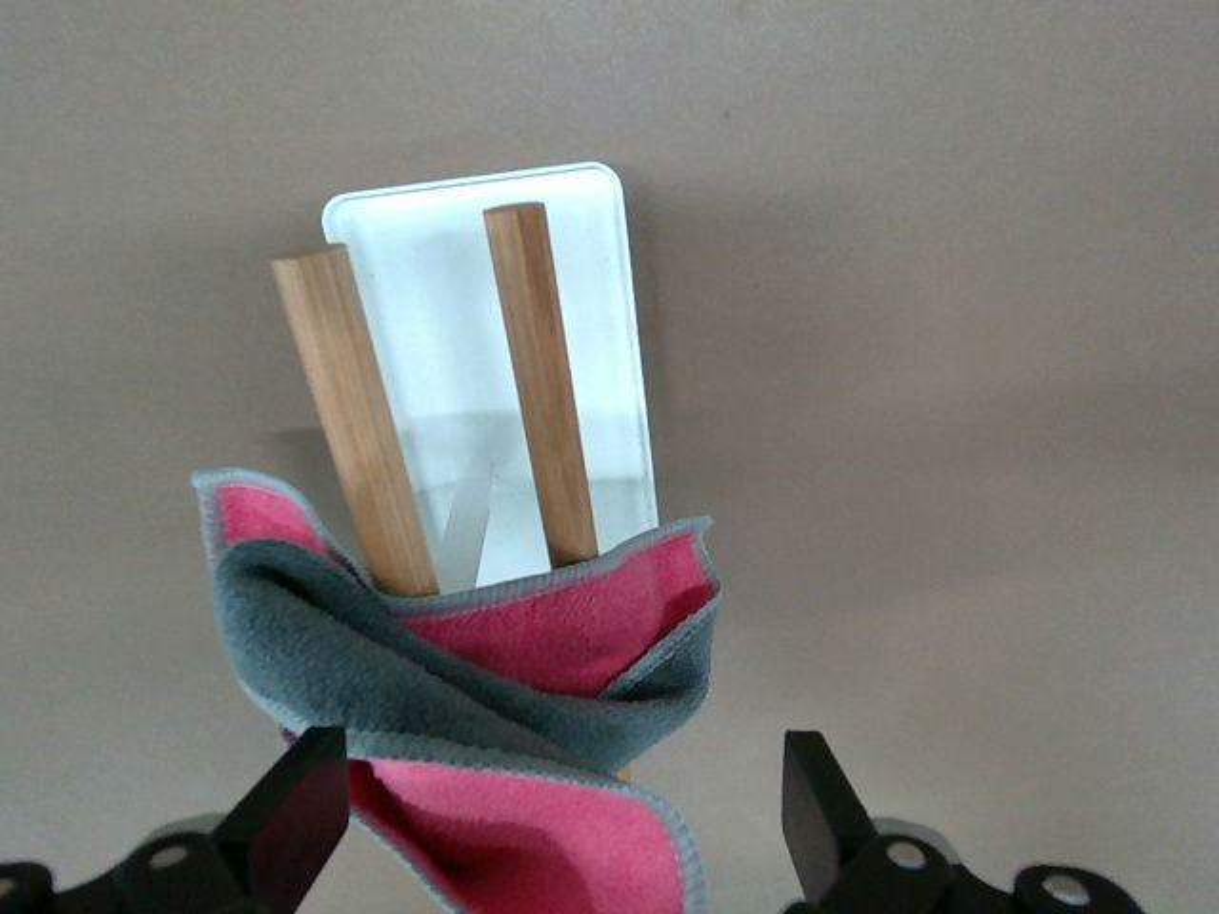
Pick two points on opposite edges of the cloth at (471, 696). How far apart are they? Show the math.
Physical size ≈ 12.6 cm
Edges: (243, 686), (698, 706)
Size in pixels = √((698 - 243)² + (706 - 686)²) = 455 px
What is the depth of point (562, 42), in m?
0.243
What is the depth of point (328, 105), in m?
0.247
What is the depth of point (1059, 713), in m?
0.398
